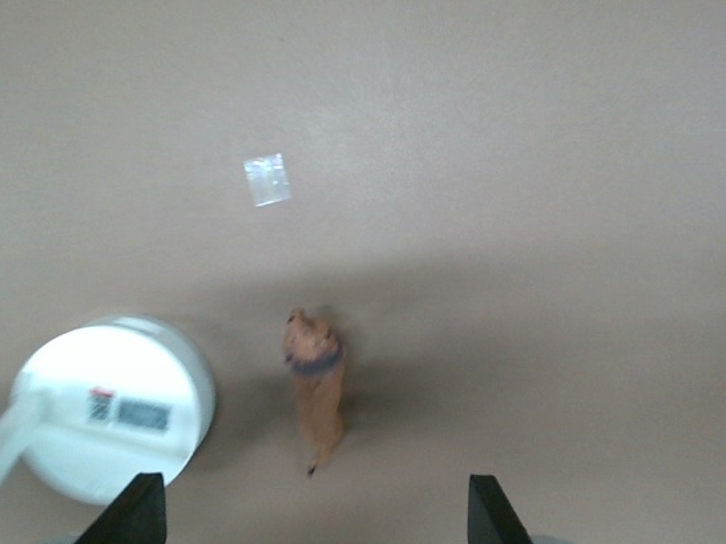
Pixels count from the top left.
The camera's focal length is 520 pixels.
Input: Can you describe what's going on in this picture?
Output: A camera looks down on a plain surface holding a small animal figurine, a round white object with printed labels on it, and a small shiny, see-through square. Two dark gripper tips show at the bottom edge. The figurine casts a soft shadow to its right.
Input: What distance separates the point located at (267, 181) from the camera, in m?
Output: It's roughly 0.336 metres from the lens.
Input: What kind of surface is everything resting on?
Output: Everything rests on a plain, smooth, beige-grey surface.
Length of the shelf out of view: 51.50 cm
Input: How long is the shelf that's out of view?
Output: The shelf is 51.50 cm long.
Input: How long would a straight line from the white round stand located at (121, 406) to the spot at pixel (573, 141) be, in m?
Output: The distance is about 0.338 metres.
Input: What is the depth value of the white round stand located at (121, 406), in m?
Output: The depth is 0.323 metres.
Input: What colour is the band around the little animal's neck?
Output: The band around its neck is a dark bluish purple.
